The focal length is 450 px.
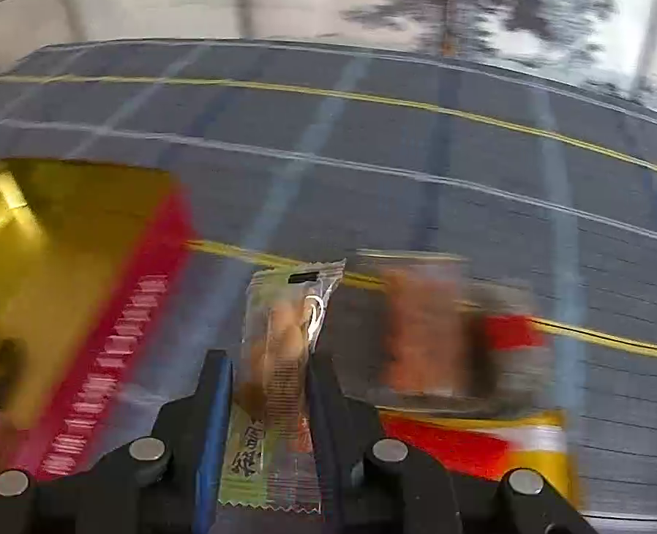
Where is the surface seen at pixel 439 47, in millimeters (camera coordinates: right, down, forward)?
(253, -468, 873)

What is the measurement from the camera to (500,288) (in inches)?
8.50

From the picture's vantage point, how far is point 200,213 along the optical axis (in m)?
0.30

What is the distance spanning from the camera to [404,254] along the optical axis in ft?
0.85

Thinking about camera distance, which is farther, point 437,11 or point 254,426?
point 437,11

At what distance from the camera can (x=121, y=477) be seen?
2.56 inches

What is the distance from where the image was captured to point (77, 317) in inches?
9.54

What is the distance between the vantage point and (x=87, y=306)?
0.25 m

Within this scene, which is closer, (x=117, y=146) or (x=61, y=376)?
(x=61, y=376)

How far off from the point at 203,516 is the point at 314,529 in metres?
0.13

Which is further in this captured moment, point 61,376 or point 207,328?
point 207,328

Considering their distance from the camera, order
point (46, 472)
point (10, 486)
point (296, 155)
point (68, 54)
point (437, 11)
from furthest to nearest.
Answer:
point (437, 11) > point (68, 54) > point (296, 155) > point (46, 472) > point (10, 486)

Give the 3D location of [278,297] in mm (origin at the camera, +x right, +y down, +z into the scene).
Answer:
(-14, 9, 127)

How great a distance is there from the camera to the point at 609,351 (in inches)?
8.97

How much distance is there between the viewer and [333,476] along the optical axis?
0.251ft

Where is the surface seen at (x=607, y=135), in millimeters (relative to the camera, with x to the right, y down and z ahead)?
(290, -127, 382)

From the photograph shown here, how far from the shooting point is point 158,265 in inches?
9.27

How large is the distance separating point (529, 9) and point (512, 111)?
580 millimetres

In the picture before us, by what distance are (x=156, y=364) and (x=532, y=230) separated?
0.839ft

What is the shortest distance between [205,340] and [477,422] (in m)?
0.15

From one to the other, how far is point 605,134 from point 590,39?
621 millimetres

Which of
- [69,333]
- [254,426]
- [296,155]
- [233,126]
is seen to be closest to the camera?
[254,426]

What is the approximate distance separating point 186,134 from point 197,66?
158 mm
